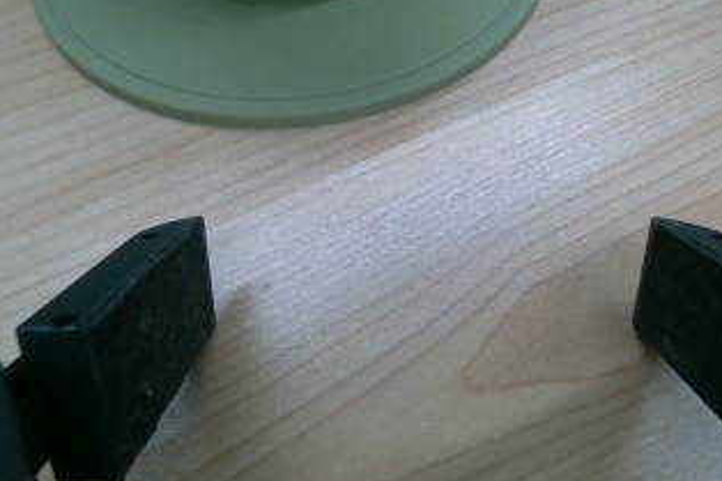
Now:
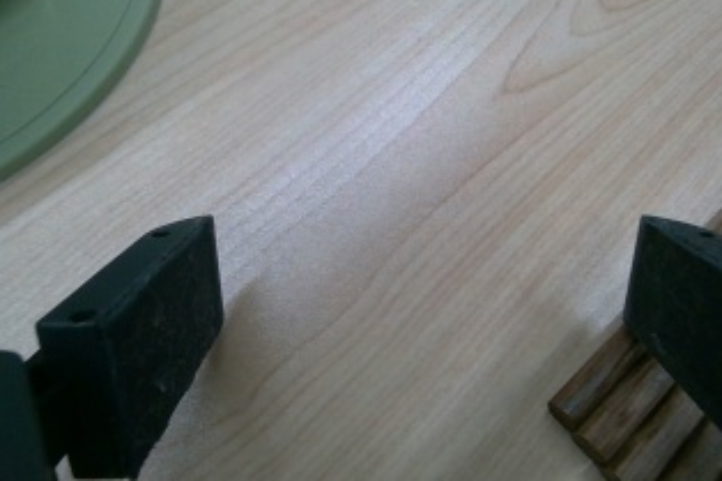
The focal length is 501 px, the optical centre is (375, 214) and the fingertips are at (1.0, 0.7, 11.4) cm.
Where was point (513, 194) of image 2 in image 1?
out of view
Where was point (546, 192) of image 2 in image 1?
out of view
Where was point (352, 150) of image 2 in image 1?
out of view
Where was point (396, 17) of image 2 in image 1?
out of view
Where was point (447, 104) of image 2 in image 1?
out of view
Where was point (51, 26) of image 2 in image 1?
out of view
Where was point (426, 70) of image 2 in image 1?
out of view
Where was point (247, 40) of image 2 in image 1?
[629, 30]
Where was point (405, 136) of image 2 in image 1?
out of view
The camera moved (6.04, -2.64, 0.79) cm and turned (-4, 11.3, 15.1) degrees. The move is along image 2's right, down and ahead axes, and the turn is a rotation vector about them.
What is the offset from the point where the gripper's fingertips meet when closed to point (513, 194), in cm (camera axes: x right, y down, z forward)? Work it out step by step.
Same point in image 1: out of view, so can't triangulate
Estimated depth ≈ 11.9 cm
Right of the camera = (x - centre x) × depth / focal length = (513 - 375) × 11.9 / 501 = 3.3 cm
Down from the camera = (y - centre y) × depth / focal length = (194 - 214) × 11.9 / 501 = -0.5 cm
Offset = (right, down, depth) - fingertips = (3.3, -0.5, 11.9) - (1.0, 0.7, 11.4) = (2.3, -1.2, 0.5) cm
Would the fingertips close on that exact spot? maybe
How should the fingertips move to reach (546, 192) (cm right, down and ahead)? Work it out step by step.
Same point in image 1: out of view, so can't triangulate
Estimated depth ≈ 12.0 cm
Right of the camera = (x - centre x) × depth / focal length = (546 - 375) × 12.0 / 501 = 4.1 cm
Down from the camera = (y - centre y) × depth / focal length = (192 - 214) × 12.0 / 501 = -0.5 cm
Offset = (right, down, depth) - fingertips = (4.1, -0.5, 12.0) - (1.0, 0.7, 11.4) = (3.1, -1.2, 0.6) cm
Would the fingertips close on that exact spot? maybe
